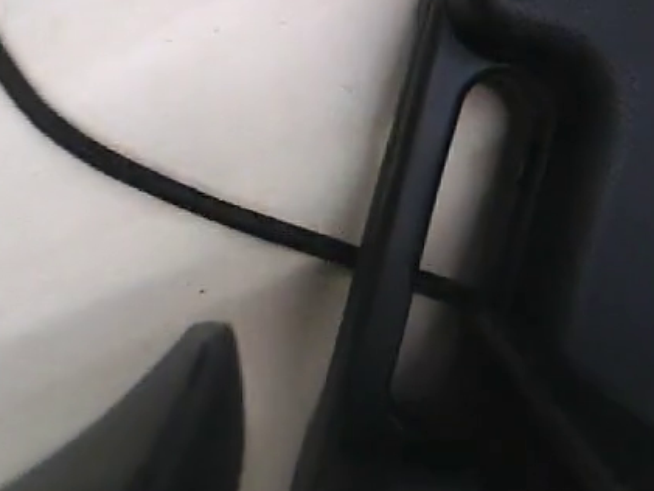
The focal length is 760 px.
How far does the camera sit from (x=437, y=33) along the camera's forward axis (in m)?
0.194

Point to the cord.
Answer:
(89, 149)

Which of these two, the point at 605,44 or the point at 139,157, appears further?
the point at 139,157

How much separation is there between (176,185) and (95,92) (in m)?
0.037

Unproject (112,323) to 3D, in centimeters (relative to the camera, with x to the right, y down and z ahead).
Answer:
(-6.5, 2.4, 23.5)

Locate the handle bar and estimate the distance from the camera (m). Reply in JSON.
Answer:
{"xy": [407, 241], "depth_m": 0.196}

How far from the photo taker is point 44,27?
221mm

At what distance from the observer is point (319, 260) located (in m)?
0.239

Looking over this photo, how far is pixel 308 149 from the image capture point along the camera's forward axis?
0.771 feet

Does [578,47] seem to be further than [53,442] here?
No

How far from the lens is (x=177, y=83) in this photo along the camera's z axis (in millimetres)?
230

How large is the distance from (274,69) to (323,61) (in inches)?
0.61

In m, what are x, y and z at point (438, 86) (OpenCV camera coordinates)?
(0.029, -0.041, 0.194)

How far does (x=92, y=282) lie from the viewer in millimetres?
234

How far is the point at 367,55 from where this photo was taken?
23.4cm

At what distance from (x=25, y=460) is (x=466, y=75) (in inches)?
6.72

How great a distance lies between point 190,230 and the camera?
9.27 inches

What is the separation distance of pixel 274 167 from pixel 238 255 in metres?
0.030
